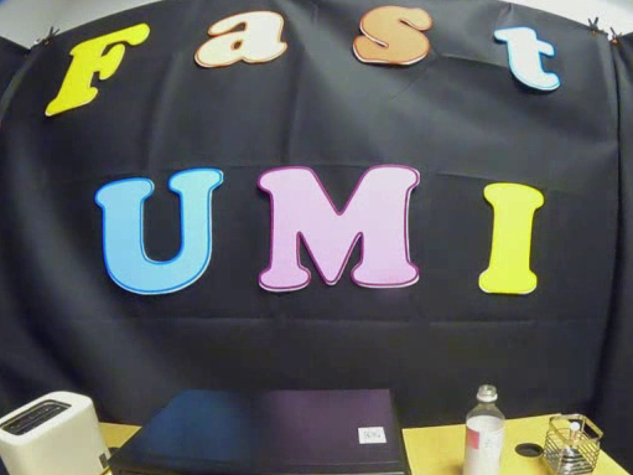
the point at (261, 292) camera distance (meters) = 0.923
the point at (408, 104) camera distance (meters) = 1.005
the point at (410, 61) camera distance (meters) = 1.045
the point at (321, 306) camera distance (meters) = 0.919
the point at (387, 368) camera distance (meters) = 0.896
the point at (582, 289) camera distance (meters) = 0.939
